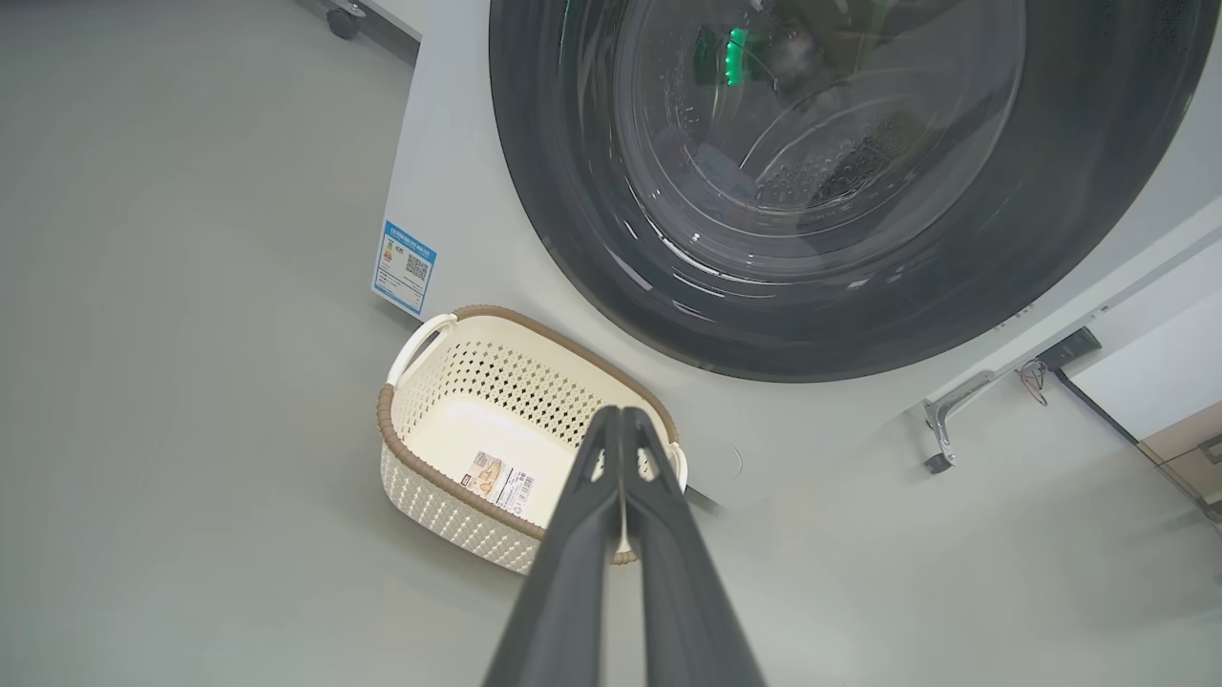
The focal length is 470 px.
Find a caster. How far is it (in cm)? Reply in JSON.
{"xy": [349, 27], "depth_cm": 91.0}
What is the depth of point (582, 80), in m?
0.378
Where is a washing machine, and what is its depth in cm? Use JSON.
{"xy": [812, 198], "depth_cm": 40.4}
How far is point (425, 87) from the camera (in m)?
0.412
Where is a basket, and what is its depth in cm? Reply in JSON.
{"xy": [490, 404], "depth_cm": 56.1}
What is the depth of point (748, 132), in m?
0.392
